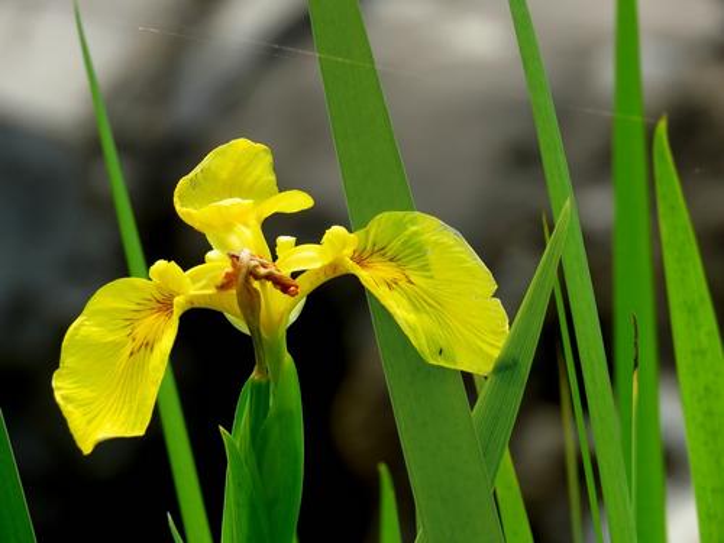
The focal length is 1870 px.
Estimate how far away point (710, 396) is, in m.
0.46
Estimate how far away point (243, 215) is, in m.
0.41
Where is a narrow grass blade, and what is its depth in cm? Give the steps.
Location: (516, 355)
Opposite edges: (487, 465), (568, 207)
Size in the image = sqrt((568 - 487)^2 + (465 - 207)^2) = 270 px
Physical size: about 5.1 cm
Distance = focal length * physical size / size in the image = 1870 * 5.1 / 270 = 35.3 cm
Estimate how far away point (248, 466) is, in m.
0.38
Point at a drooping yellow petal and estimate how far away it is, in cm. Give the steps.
Location: (119, 356)
Opposite edges: (78, 446), (162, 262)
Size in the image = sqrt((162 - 78)^2 + (446 - 262)^2) = 202 px
Physical size: about 4.0 cm
Distance = focal length * physical size / size in the image = 1870 * 4.0 / 202 = 37.0 cm
